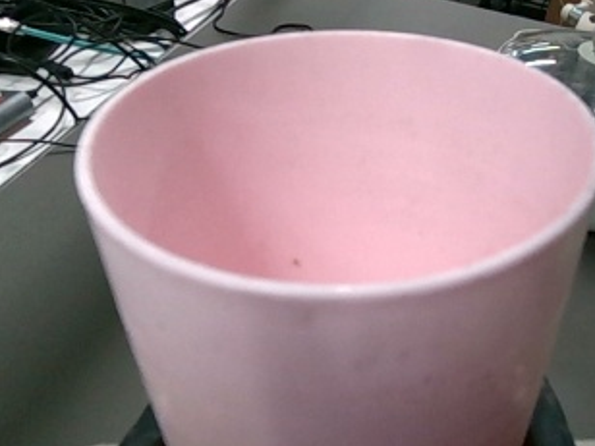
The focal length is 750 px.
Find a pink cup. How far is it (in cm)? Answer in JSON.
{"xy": [346, 296], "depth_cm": 7.6}
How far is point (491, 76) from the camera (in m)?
0.12
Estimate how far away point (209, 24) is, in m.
1.08
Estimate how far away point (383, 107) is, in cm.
13.6
